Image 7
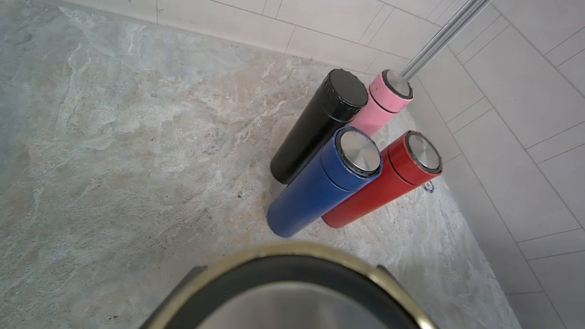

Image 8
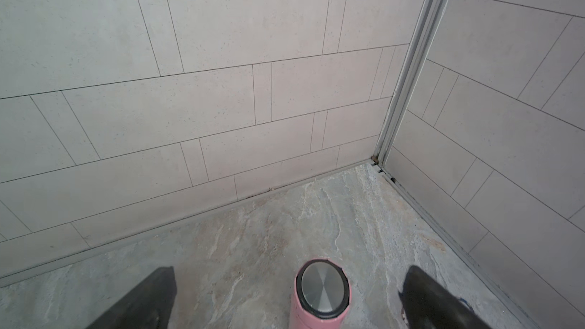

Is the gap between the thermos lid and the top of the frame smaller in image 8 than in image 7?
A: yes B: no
B

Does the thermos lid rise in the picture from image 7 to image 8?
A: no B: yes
A

